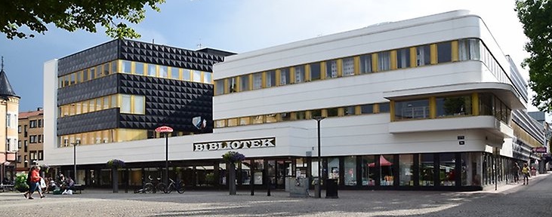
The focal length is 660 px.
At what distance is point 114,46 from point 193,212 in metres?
35.8

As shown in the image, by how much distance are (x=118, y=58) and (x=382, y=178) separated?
25.3m

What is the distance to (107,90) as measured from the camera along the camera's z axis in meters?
54.7

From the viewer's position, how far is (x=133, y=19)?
16.6m

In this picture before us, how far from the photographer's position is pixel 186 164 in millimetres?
47465

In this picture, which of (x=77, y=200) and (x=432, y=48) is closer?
(x=77, y=200)

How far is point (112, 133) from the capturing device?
179 ft

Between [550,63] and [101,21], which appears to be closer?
[101,21]

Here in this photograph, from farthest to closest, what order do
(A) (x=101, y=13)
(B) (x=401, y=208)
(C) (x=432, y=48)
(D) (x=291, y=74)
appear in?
(D) (x=291, y=74) > (C) (x=432, y=48) > (B) (x=401, y=208) > (A) (x=101, y=13)

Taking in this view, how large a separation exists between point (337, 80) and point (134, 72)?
20.7 metres

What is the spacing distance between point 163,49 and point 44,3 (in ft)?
142

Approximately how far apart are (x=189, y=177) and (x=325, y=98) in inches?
509

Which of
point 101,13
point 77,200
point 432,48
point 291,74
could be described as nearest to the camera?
point 101,13

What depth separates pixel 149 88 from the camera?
182 feet

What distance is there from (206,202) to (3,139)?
37.6 meters

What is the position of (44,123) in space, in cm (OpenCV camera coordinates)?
(-2233, 150, 6364)

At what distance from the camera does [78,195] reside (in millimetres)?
38306

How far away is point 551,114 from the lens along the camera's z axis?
44.6 metres

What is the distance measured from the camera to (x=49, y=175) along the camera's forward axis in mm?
62363

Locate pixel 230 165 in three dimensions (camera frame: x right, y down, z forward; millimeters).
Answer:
(-2480, 3121, 36061)

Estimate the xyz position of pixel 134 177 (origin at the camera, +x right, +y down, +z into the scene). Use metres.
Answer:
(-11.58, 5.64, 53.74)

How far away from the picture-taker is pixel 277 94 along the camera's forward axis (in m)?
44.4
